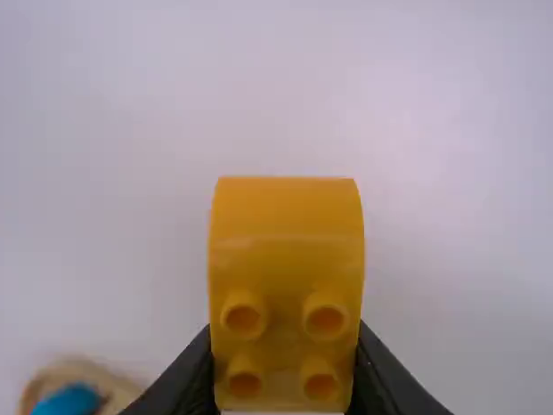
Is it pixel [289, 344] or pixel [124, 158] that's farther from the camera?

pixel [124, 158]

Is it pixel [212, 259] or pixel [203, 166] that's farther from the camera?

pixel [203, 166]

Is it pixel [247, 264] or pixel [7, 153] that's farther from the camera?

pixel [7, 153]

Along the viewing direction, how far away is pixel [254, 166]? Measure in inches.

about 8.2 inches

